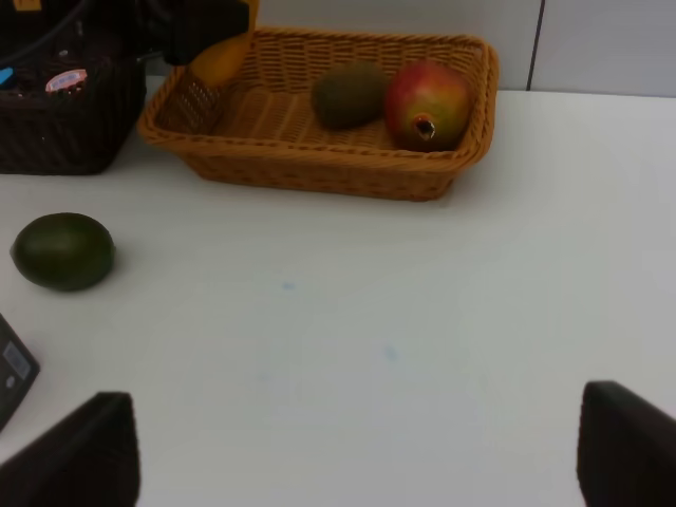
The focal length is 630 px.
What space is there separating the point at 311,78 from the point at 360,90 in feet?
0.321

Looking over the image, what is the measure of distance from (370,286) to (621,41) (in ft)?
1.192

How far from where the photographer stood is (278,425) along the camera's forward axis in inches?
16.46

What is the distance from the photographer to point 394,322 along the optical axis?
0.468 m

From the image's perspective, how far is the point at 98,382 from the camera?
454mm

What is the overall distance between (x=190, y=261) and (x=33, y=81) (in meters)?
0.338

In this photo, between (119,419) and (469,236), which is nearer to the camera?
(119,419)

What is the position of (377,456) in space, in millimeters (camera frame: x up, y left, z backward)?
(-124, -26, -397)

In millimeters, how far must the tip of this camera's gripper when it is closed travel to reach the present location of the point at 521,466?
302

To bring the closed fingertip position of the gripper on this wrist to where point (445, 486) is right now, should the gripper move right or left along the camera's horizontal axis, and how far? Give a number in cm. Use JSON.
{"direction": "right", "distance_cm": 6.1}

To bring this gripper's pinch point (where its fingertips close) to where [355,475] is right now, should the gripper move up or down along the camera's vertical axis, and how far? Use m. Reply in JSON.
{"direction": "down", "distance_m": 0.102}

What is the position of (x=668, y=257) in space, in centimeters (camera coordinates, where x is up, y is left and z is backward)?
(0.0, -25.3, -49.0)

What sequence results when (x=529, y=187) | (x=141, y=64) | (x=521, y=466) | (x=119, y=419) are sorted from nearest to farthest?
(x=119, y=419) < (x=521, y=466) < (x=529, y=187) < (x=141, y=64)

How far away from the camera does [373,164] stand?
50.1cm

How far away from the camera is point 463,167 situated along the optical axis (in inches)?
19.35

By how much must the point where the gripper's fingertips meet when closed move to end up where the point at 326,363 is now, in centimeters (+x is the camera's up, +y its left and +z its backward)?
(-4.4, 1.1, -32.9)

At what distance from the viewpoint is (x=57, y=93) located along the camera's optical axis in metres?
0.544

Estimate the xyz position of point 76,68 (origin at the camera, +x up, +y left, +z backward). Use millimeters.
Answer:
(205, 280, -695)

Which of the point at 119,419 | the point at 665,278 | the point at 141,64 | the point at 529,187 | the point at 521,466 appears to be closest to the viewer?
the point at 119,419

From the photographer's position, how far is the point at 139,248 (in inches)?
21.48

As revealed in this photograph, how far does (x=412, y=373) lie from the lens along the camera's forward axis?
437 millimetres

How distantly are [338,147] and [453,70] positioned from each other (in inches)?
5.68

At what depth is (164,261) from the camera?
0.532 m

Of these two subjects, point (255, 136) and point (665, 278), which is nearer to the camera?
point (665, 278)

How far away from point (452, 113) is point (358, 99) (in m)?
0.096

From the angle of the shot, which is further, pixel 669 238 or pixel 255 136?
pixel 255 136

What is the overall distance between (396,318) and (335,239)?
9.8 centimetres
